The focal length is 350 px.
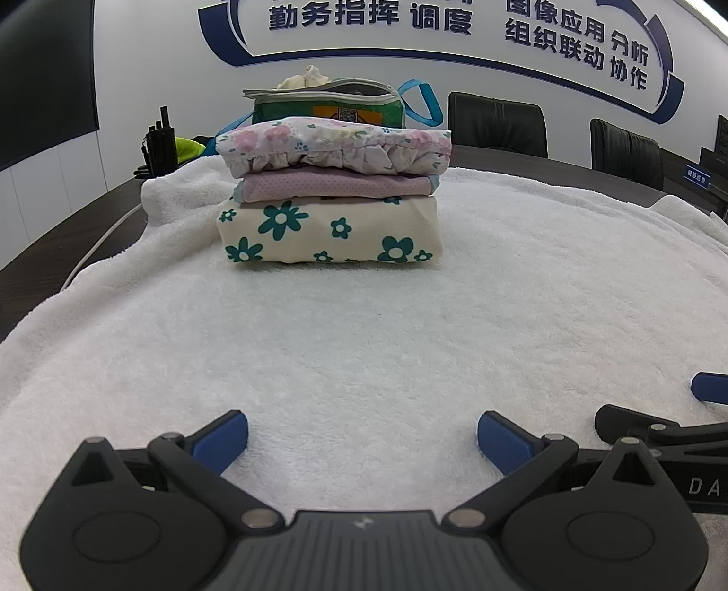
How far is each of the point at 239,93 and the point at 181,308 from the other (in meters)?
2.491

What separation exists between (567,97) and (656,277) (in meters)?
2.651

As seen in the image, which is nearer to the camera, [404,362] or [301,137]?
[404,362]

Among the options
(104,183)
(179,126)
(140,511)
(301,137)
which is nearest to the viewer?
(140,511)

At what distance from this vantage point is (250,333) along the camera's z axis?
0.198 m

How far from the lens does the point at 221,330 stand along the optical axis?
20.0 cm

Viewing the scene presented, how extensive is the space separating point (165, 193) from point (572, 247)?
1.404 feet

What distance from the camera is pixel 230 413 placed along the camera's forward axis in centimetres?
12.9

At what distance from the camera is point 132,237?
35.3 cm

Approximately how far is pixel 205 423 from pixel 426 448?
0.101m

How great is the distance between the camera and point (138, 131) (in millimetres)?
1961

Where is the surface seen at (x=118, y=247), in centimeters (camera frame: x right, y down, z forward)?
(-28.3, -6.3, 33.1)

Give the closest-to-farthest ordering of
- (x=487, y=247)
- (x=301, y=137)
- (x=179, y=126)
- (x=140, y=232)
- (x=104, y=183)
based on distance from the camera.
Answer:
(x=301, y=137) < (x=487, y=247) < (x=140, y=232) < (x=104, y=183) < (x=179, y=126)

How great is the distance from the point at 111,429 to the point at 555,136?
9.719 ft

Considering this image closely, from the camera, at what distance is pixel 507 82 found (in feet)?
6.720

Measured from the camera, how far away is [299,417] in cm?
14.8

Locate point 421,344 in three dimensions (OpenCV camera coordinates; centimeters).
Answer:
(3.2, 2.7, 19.2)

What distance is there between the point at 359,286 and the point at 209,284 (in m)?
0.112

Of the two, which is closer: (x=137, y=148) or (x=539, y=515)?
(x=539, y=515)

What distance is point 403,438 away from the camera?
0.459ft

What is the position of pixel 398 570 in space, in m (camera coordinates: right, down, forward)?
(0.005, 0.041, 0.040)

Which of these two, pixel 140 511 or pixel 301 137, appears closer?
pixel 140 511

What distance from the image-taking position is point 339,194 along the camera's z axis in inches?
9.51
